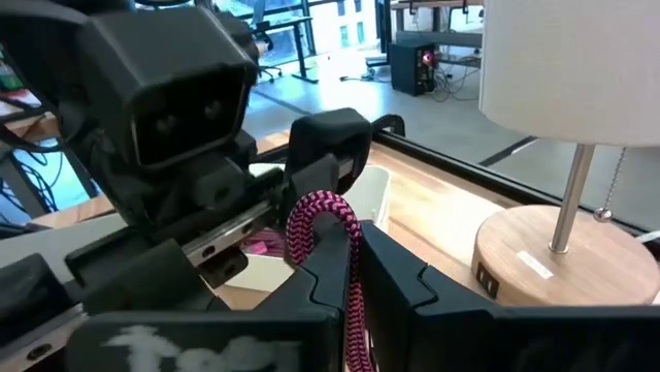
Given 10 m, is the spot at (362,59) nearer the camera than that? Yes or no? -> yes
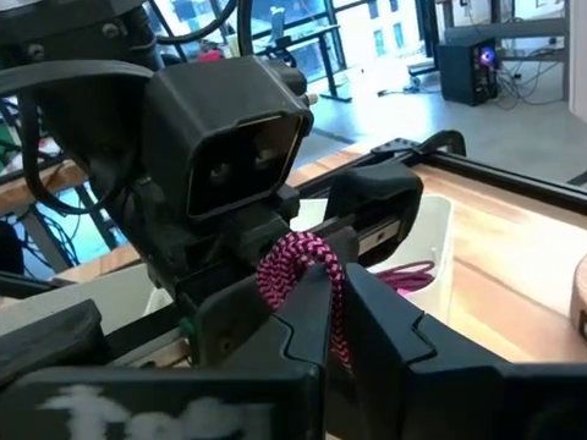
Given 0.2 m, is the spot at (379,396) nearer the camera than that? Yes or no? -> yes
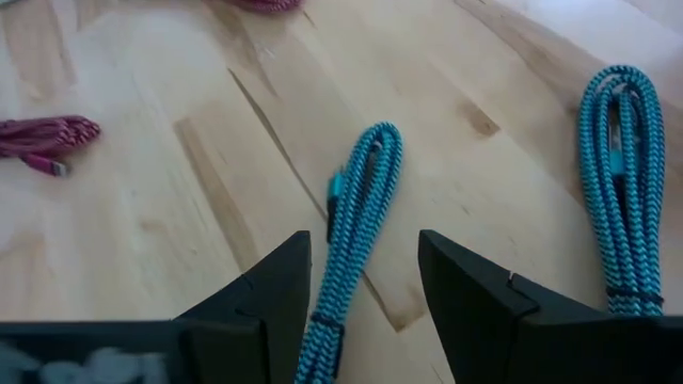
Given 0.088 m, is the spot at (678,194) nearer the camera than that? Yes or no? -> no
